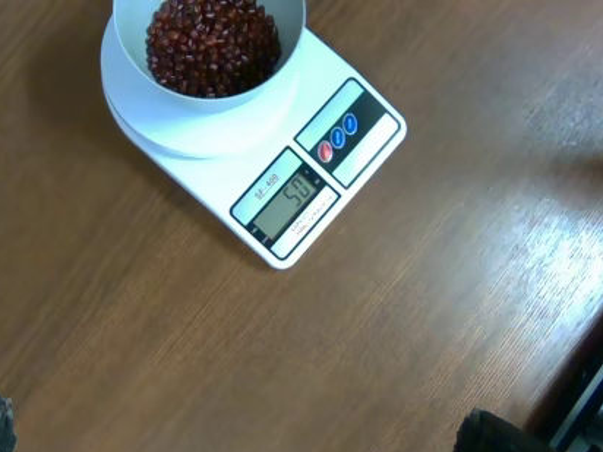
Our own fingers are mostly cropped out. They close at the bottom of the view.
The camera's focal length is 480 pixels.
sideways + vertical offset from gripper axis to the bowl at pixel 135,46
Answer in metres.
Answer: It's 0.072 m left and 0.064 m up.
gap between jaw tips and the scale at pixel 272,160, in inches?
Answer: I'd put it at 11.1 in.
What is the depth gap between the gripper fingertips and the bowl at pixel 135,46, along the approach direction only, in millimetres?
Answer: 281 mm.
